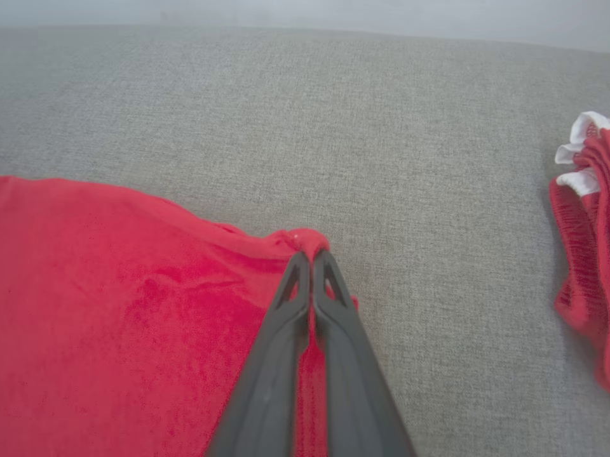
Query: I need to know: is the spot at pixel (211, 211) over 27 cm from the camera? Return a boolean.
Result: false
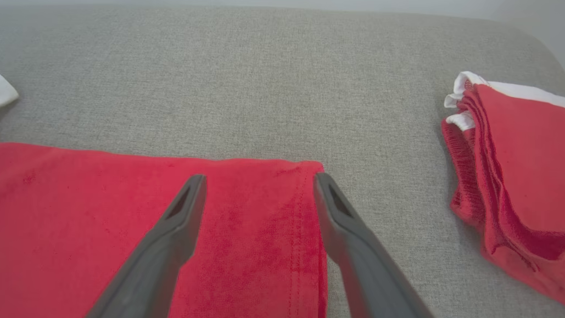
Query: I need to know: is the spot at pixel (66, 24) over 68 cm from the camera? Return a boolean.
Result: false
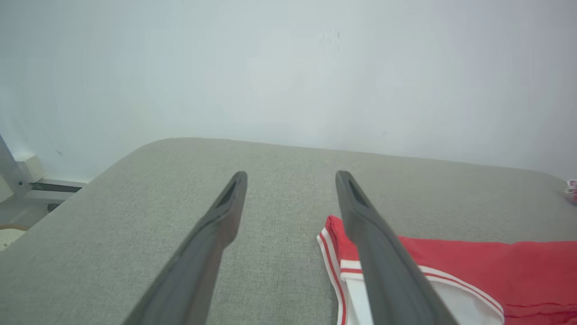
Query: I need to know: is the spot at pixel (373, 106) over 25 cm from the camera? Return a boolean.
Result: true
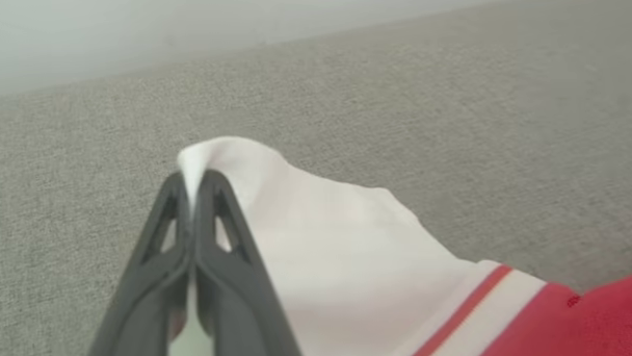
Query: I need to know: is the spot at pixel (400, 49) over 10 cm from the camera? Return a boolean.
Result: true
